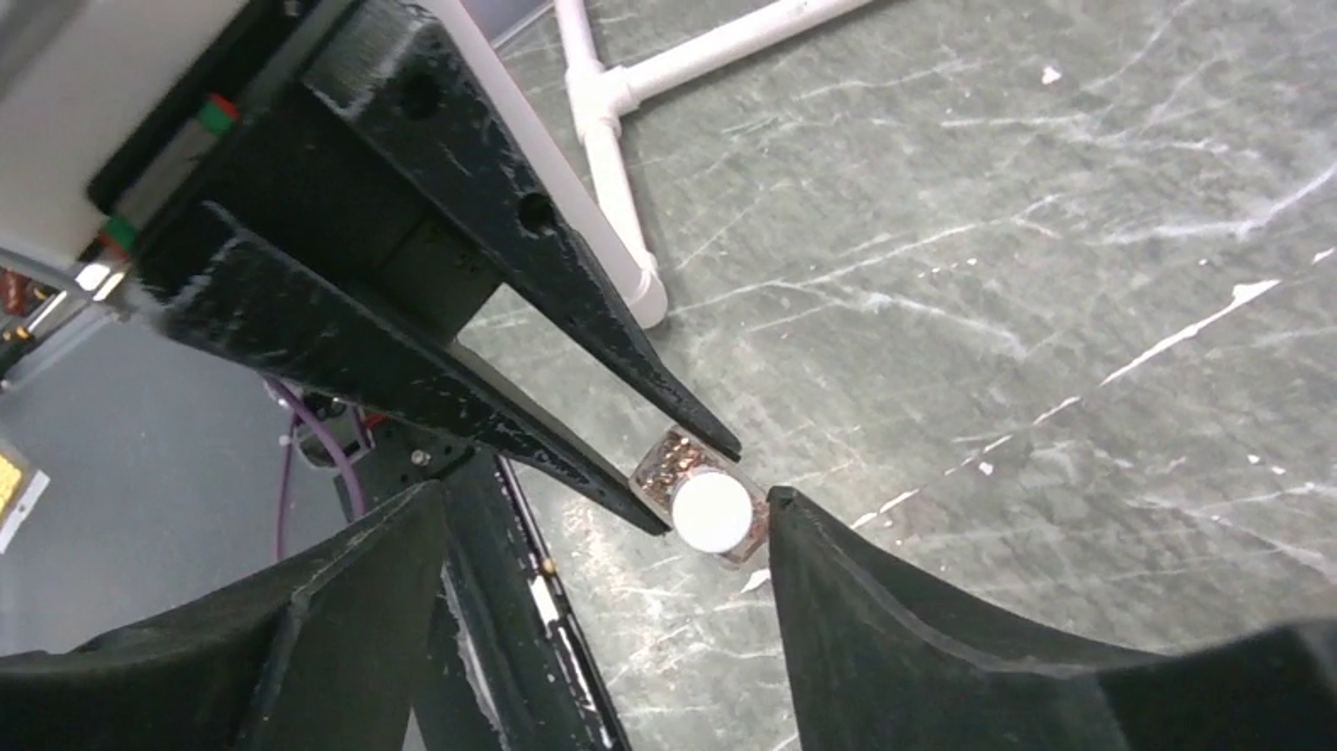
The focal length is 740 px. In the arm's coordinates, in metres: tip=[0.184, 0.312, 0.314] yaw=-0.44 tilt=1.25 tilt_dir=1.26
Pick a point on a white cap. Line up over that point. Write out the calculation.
White cap: pixel (709, 502)
Spot straight below the gripper: (652, 524)
Gap right in the picture ≈ 0.022 m
Gap up in the picture ≈ -0.002 m
Picture right, in the arm's axes = (cos(yaw), sin(yaw)) = (cos(-0.44), sin(-0.44)) = (0.905, -0.426)
Picture up, in the arm's axes = (-sin(yaw), cos(yaw)) = (0.426, 0.905)
Move = gap right × picture right + gap up × picture up = 0.022 × (0.905, -0.426) + (-0.002) × (0.426, 0.905) = (0.019, -0.011) m
Goal = tip + move = (0.184, 0.312) + (0.019, -0.011) = (0.203, 0.301) m
Distance to move = √(0.019² + (-0.011)²) = 0.022 m
Lined up before moving (within 0.02 m)? 0.022 ≥ 0.02, so no
